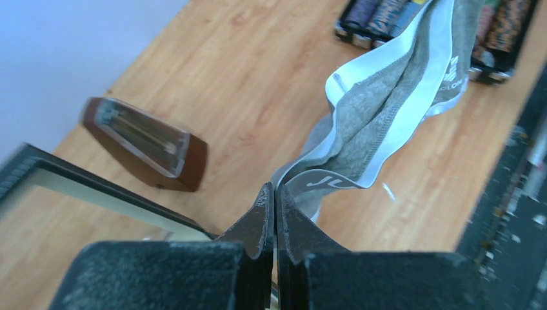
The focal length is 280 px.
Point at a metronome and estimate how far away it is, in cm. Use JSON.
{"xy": [158, 151], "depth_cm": 39.6}
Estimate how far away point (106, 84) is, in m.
0.588
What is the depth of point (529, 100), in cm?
44.6
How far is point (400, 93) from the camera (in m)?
0.200
